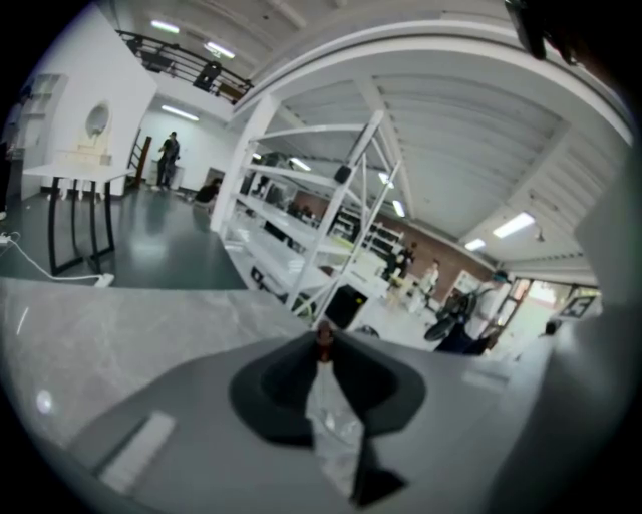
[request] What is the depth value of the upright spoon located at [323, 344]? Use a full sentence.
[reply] The distance from the camera to the upright spoon located at [323, 344] is 0.084 metres.
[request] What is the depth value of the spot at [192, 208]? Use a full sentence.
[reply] The distance from the camera to the spot at [192, 208] is 2.600 metres.
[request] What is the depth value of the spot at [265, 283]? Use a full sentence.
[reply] The distance from the camera to the spot at [265, 283] is 1.426 metres.
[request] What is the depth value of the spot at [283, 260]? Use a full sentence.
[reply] The distance from the camera to the spot at [283, 260] is 1.453 metres.
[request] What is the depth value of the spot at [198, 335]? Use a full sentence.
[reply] The distance from the camera to the spot at [198, 335] is 0.147 metres.
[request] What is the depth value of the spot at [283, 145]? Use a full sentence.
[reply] The distance from the camera to the spot at [283, 145] is 1.560 metres.
